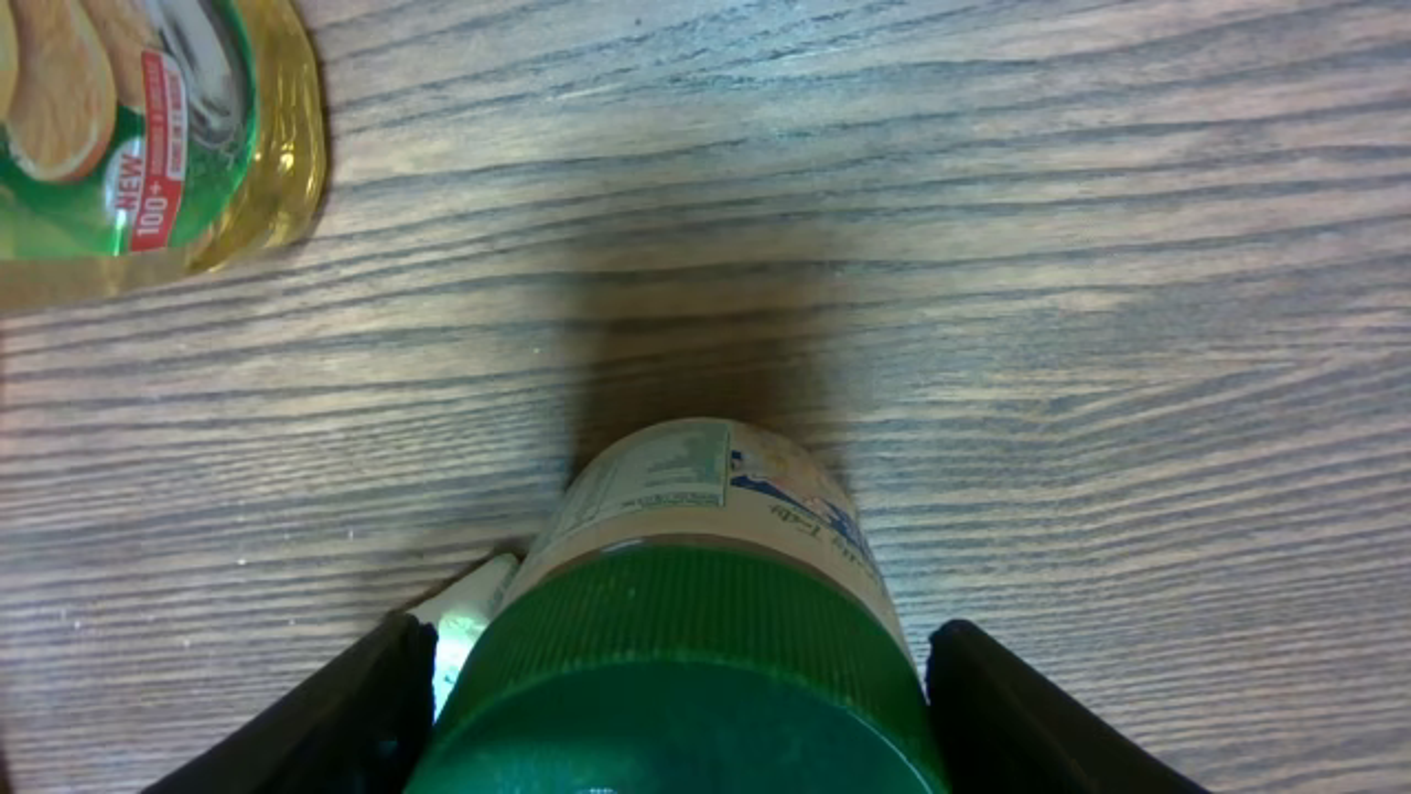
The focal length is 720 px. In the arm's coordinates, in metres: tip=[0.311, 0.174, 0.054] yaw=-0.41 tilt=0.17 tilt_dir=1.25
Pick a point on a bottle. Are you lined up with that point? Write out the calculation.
Bottle: at (164, 153)
Where the gripper would land: (705, 481)
Error right in the image ≈ -0.078 m
Error up in the image ≈ 0.066 m
Image right, in the arm's axes = (cos(yaw), sin(yaw)) = (cos(-0.41), sin(-0.41)) = (0.917, -0.399)
Image up, in the arm's axes = (-sin(yaw), cos(yaw)) = (0.399, 0.917)
Move = error right × image right + error up × image up = -0.078 × (0.917, -0.399) + 0.066 × (0.399, 0.917) = (-0.045, 0.092) m
Goal = tip + move = (0.311, 0.174) + (-0.045, 0.092) = (0.266, 0.266) m
Distance to move = √((-0.045)² + 0.092²) = 0.102 m
Lined up (within 0.02 m)? 0.102 ≥ 0.02, so no
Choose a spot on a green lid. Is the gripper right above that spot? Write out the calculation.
Green lid: at (684, 671)
Where the gripper would land: (705, 481)
Error right in the image ≈ -0.001 m
Error up in the image ≈ 0.014 m (measured in the arm's xy plane; from this camera angle, the point appears below the landing spot)
Image right, in the arm's axes = (cos(yaw), sin(yaw)) = (cos(-0.41), sin(-0.41)) = (0.917, -0.399)
Image up, in the arm's axes = (-sin(yaw), cos(yaw)) = (0.399, 0.917)
Move = error right × image right + error up × image up = -0.001 × (0.917, -0.399) + 0.014 × (0.399, 0.917) = (0.005, 0.013) m
Goal = tip + move = (0.311, 0.174) + (0.005, 0.013) = (0.316, 0.187) m
Distance to move = √(0.005² + 0.013²) = 0.014 m
Lined up (within 0.02 m)? 0.014 < 0.02, so yes
